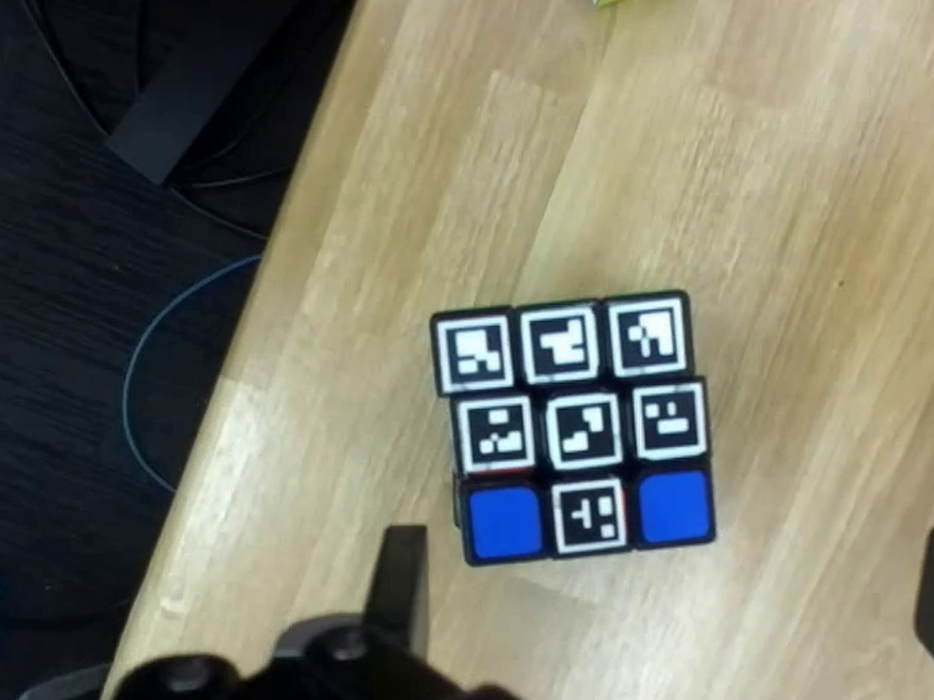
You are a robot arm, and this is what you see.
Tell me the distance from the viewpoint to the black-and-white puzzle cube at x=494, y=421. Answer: 19.4 cm
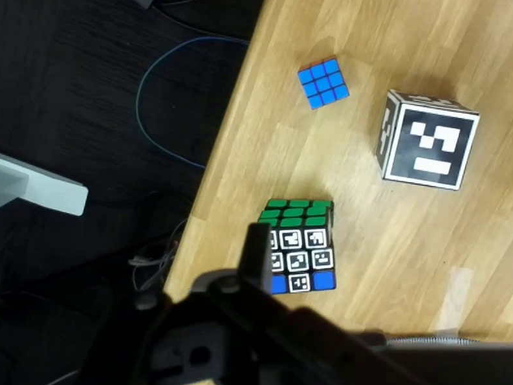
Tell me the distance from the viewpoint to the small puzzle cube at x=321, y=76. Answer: 33.6 cm
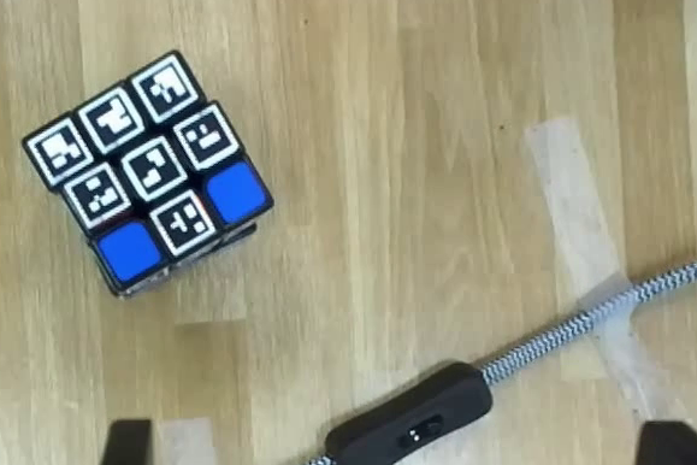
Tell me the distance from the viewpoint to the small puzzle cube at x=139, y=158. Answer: 26.2 cm
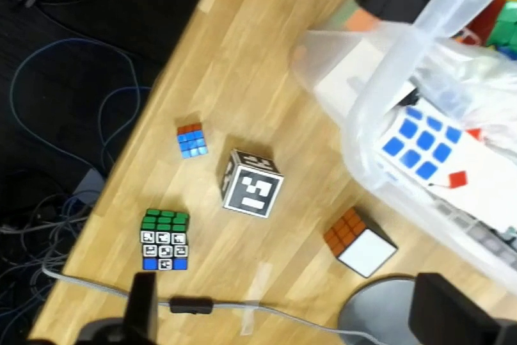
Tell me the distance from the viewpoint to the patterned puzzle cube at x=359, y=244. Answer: 57.2 cm
